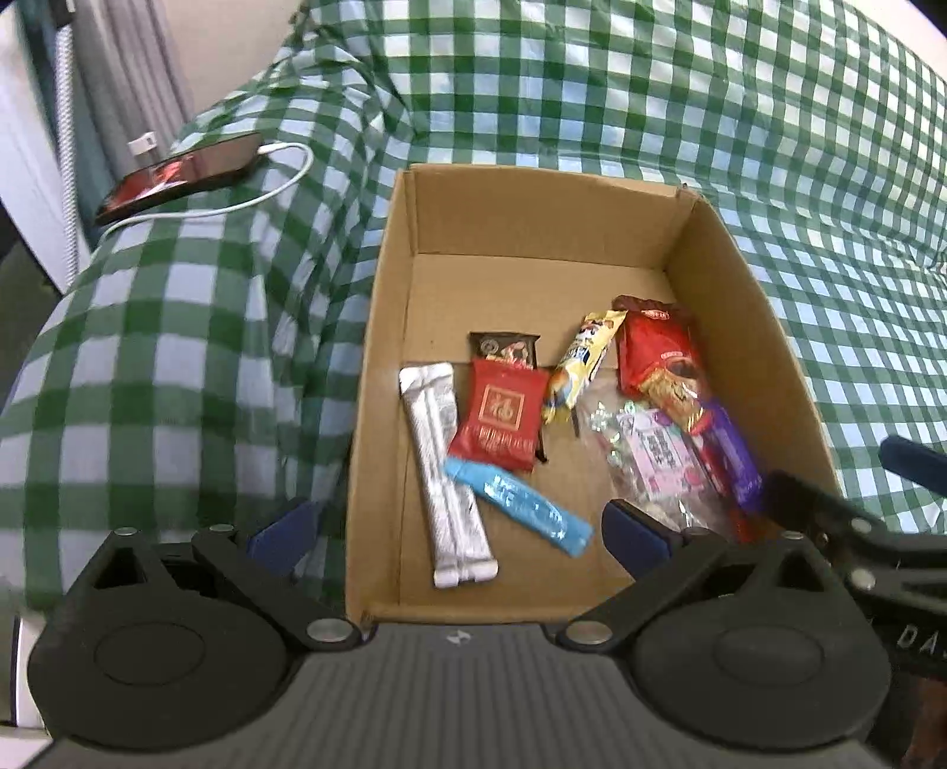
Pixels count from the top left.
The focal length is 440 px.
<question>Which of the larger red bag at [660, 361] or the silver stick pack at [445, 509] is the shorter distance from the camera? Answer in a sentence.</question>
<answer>Between the larger red bag at [660, 361] and the silver stick pack at [445, 509], the one more in the foreground is the silver stick pack.</answer>
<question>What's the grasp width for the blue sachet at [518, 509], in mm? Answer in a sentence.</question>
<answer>The estimated width of the blue sachet at [518, 509] is 25 mm.</answer>
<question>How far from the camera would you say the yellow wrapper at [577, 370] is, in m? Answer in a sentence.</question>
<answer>The camera is separated from the yellow wrapper at [577, 370] by 0.323 m.</answer>
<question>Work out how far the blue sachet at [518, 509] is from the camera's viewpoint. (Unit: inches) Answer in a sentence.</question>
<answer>The blue sachet at [518, 509] sits 11.1 in from the camera.</answer>
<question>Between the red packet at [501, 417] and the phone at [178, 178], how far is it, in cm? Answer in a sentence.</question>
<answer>Going straight from the phone at [178, 178] to the red packet at [501, 417] covers 32.5 cm.</answer>
